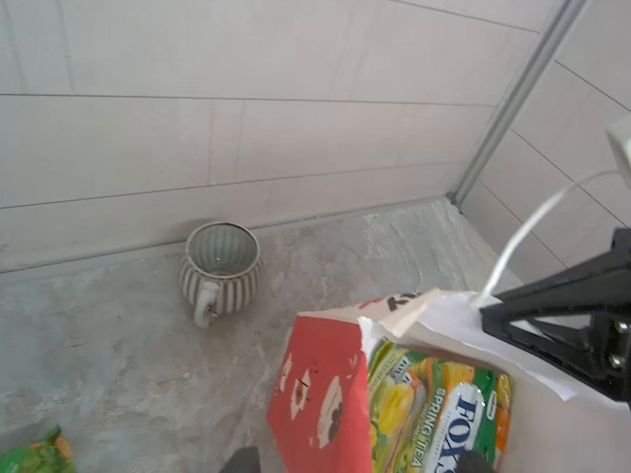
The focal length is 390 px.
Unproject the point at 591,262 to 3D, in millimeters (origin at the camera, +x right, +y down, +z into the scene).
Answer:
(164, 15, 215)

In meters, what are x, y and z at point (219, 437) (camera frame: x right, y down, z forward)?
(-0.096, 0.194, 0.413)

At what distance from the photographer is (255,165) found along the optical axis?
1.895ft

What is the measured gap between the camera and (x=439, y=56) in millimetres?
594

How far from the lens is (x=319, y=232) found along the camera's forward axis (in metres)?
0.66

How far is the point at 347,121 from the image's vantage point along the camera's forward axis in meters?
0.60

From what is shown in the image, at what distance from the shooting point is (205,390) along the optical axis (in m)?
0.44

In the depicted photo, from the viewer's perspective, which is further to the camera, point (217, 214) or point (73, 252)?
point (217, 214)

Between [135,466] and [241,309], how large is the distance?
0.19 meters

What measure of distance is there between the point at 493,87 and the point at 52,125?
678mm

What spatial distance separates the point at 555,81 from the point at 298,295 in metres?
0.57

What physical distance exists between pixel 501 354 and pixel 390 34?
43.6cm

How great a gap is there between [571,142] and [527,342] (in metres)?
0.57

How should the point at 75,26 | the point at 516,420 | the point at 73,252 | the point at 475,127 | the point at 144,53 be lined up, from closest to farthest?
the point at 516,420 < the point at 75,26 < the point at 144,53 < the point at 73,252 < the point at 475,127

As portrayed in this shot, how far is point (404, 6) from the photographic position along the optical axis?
0.51 meters

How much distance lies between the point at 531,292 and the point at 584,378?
0.170 ft

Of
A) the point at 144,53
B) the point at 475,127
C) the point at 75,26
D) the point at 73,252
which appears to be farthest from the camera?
the point at 475,127

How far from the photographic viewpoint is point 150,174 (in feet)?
1.68

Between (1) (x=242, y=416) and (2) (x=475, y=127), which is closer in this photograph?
(1) (x=242, y=416)

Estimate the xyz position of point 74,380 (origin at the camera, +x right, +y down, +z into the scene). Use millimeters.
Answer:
(-241, 137, 423)

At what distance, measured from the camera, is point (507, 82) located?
28.00 inches

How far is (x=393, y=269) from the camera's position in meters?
0.64

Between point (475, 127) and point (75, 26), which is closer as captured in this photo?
point (75, 26)
